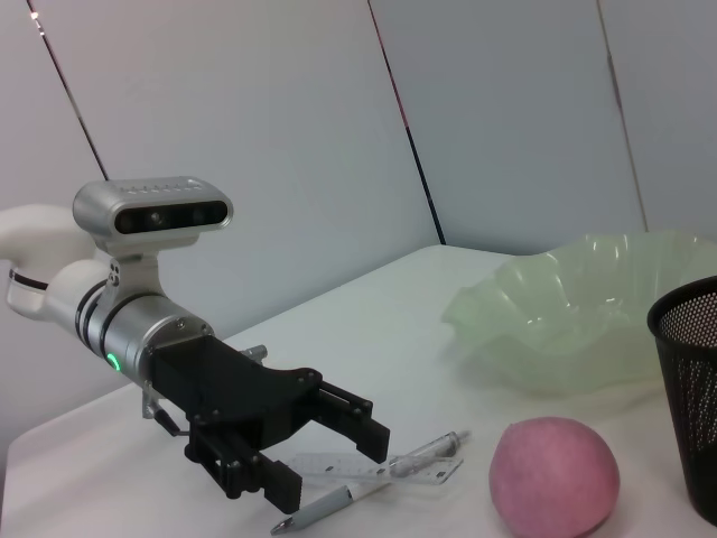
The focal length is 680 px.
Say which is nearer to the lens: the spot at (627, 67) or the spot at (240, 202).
The spot at (627, 67)
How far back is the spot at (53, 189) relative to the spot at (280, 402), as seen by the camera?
Roughly 0.425 m
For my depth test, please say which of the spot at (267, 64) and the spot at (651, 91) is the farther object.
The spot at (267, 64)
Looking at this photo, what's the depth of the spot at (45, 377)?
Roughly 0.822 m
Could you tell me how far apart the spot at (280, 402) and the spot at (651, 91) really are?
Roughly 0.406 m
